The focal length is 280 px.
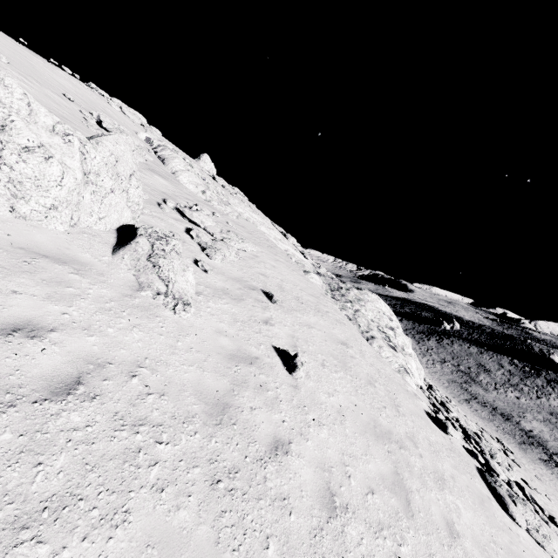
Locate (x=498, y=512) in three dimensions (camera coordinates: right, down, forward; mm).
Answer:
(6392, 6799, 8133)

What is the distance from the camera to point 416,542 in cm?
481

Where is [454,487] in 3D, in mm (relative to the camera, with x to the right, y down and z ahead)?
(4688, 5572, 7445)

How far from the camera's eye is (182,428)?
13.1 feet

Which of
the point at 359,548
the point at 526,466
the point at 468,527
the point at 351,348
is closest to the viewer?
the point at 359,548

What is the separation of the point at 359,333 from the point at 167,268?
11300 millimetres

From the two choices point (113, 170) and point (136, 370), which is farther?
point (113, 170)

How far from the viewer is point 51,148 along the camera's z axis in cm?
604

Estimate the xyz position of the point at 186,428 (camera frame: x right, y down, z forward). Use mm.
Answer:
(-1342, 2160, 4031)

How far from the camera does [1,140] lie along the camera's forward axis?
5066 mm

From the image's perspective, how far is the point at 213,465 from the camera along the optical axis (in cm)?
381

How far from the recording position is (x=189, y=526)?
3.07 meters

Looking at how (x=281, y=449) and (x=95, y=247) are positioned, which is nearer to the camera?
(x=281, y=449)

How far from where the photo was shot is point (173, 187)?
15.7 meters

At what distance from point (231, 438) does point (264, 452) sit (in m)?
0.62

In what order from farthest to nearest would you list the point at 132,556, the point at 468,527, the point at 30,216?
the point at 468,527, the point at 30,216, the point at 132,556

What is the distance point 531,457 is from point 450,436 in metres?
29.1

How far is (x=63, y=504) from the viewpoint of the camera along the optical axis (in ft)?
8.66

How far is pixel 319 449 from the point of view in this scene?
534 centimetres

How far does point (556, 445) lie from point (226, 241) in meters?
48.4

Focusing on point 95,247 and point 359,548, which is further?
point 95,247

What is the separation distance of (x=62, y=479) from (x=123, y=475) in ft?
1.87

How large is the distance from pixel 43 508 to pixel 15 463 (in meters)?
0.53
